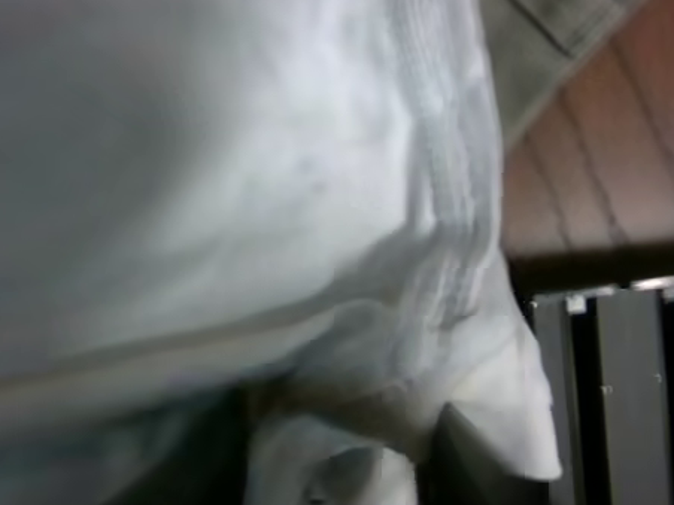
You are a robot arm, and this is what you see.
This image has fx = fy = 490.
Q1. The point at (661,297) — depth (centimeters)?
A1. approximately 10 cm

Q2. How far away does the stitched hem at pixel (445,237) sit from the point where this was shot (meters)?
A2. approximately 0.09 m

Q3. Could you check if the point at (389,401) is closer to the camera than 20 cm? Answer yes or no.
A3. yes

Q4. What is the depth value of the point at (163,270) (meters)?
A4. approximately 0.09 m

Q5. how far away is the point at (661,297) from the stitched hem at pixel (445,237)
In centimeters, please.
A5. approximately 5 cm

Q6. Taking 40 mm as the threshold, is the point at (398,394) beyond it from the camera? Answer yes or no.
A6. yes

